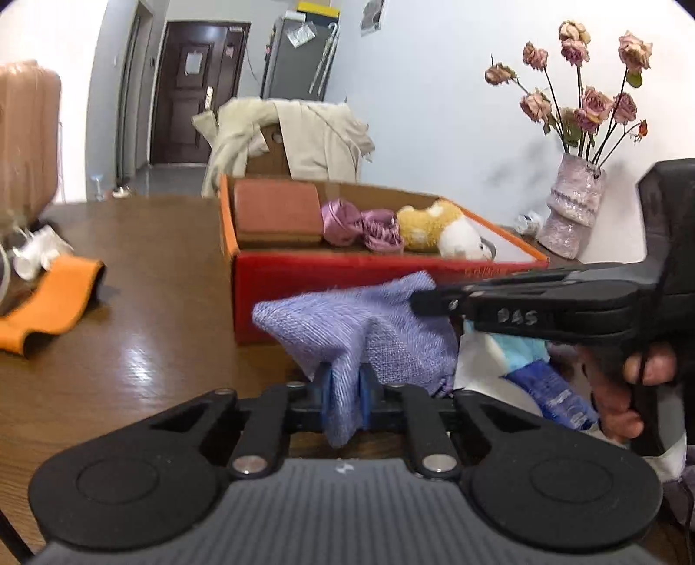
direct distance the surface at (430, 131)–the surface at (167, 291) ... 1.33 metres
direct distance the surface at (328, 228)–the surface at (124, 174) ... 3.81 metres
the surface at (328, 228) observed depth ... 0.36 metres
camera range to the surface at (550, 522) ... 0.04 metres
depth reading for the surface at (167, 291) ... 0.25 metres
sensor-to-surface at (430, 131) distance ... 1.26 metres
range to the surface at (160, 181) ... 3.05 metres
